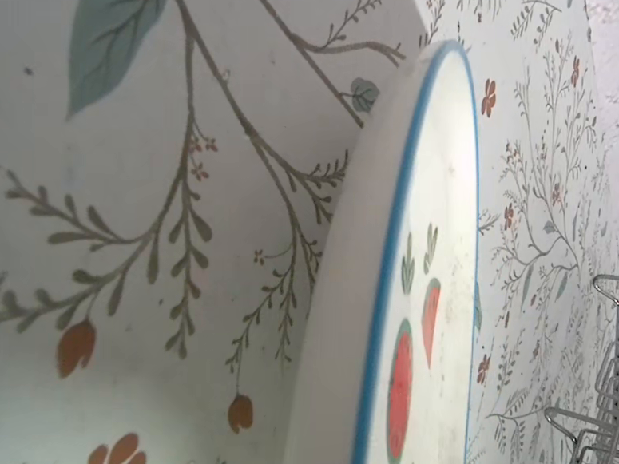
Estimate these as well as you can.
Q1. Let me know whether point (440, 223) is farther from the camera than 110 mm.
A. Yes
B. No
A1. A

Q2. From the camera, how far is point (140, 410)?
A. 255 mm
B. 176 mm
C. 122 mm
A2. C

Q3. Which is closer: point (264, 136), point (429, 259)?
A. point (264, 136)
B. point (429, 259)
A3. A

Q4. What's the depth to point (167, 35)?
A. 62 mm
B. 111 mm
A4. B

